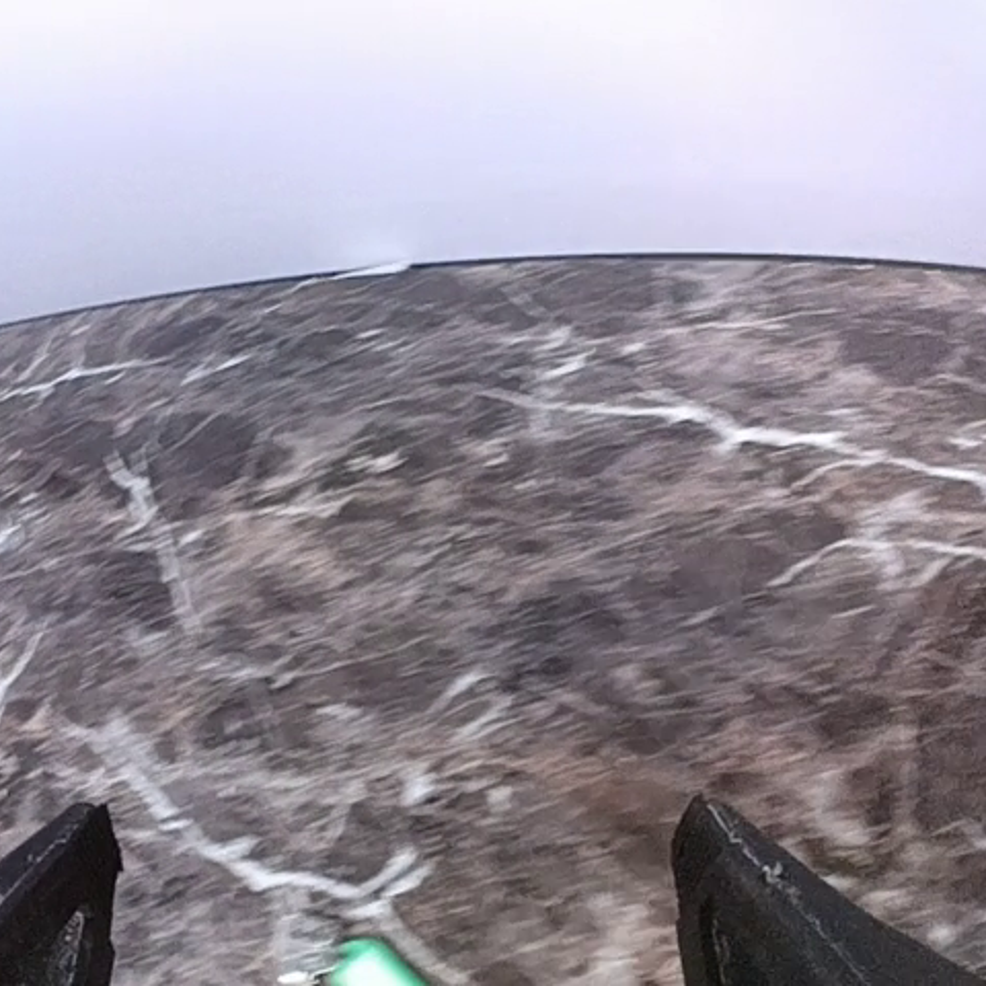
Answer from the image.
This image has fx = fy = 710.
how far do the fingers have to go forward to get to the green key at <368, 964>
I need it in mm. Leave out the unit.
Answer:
53
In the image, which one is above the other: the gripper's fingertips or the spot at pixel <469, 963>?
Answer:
the gripper's fingertips
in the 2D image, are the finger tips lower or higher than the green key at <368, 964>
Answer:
higher
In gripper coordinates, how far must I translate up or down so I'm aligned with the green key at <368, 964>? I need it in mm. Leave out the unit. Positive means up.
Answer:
-144
